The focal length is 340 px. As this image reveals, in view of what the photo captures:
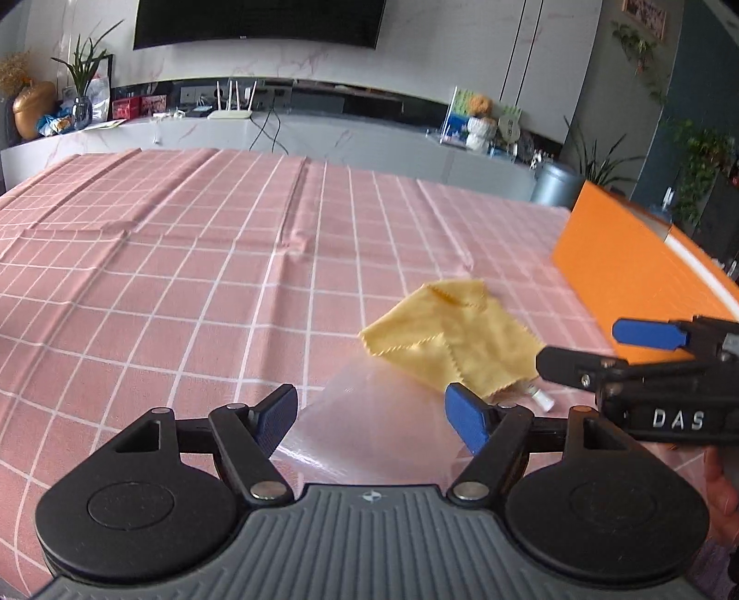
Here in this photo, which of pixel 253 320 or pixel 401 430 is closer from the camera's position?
pixel 401 430

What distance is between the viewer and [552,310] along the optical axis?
316 millimetres

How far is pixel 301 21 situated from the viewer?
43.95 inches

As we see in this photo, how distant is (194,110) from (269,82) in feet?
1.29

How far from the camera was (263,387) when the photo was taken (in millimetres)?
192

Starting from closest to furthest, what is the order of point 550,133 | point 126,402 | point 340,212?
point 126,402, point 340,212, point 550,133

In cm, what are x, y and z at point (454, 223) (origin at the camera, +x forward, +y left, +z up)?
(43.2, -10.9, 11.1)

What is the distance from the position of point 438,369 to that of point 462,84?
1.77m

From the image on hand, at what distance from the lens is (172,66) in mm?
1214

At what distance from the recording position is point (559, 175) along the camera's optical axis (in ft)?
4.41

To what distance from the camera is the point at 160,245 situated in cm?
28.0

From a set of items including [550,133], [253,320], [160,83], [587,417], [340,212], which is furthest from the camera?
[550,133]

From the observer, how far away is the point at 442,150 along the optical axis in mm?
1443

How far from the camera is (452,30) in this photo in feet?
4.11

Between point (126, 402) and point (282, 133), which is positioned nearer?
point (126, 402)

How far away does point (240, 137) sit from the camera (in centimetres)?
130.9

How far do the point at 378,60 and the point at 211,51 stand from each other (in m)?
0.84

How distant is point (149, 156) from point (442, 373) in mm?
611

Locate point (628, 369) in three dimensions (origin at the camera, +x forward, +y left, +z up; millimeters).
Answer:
(108, -103, -24)

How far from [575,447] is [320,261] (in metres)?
0.27

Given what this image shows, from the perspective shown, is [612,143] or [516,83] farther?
[612,143]

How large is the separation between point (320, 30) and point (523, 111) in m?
1.15

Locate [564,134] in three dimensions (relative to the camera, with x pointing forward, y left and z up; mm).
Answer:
(1616, -1147, 1033)
